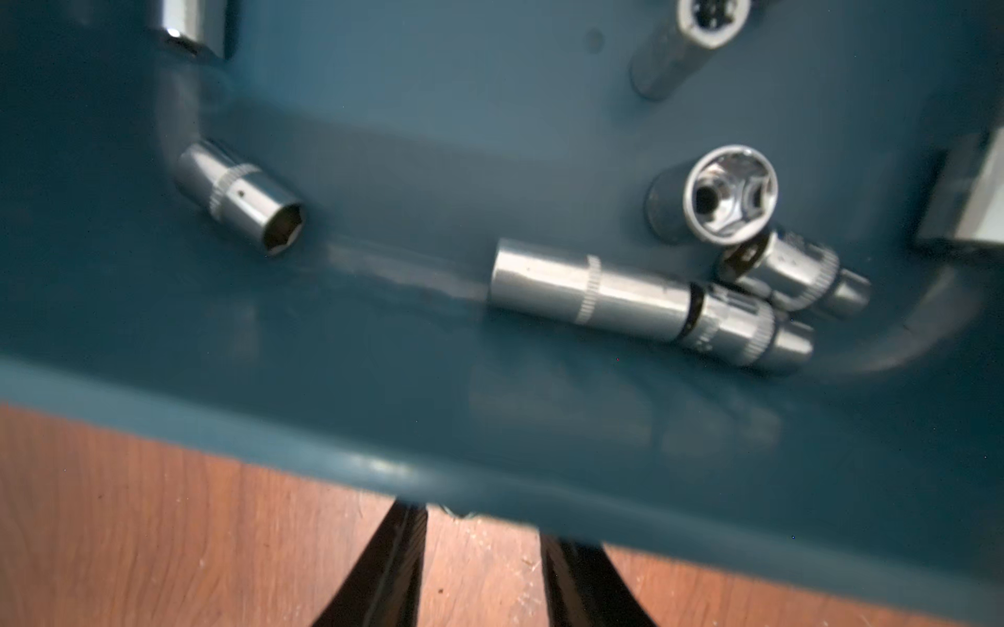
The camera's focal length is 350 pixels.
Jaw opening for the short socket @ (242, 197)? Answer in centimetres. 1.6 centimetres
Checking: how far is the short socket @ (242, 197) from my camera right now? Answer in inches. 3.5 inches
